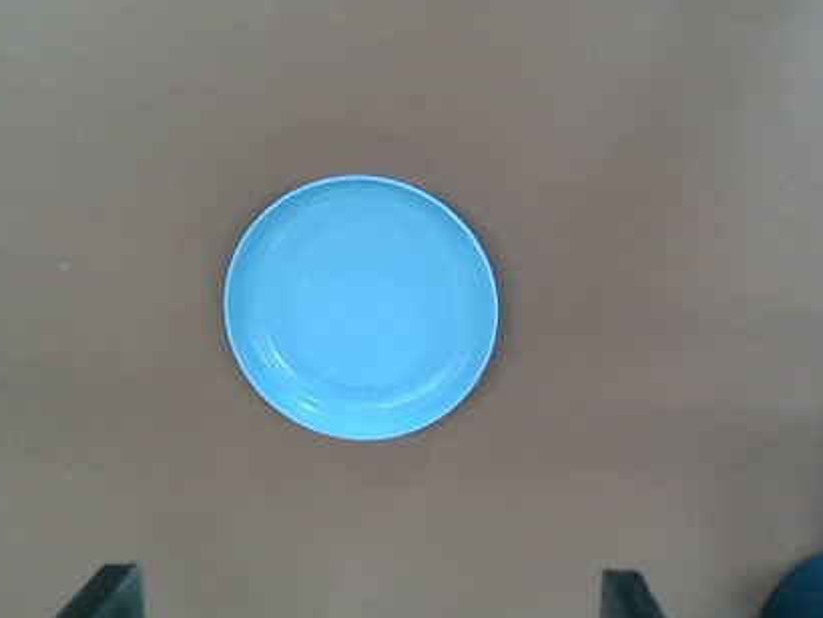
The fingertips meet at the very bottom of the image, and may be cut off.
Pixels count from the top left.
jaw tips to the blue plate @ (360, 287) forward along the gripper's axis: 420 millimeters
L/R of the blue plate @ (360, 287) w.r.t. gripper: Left
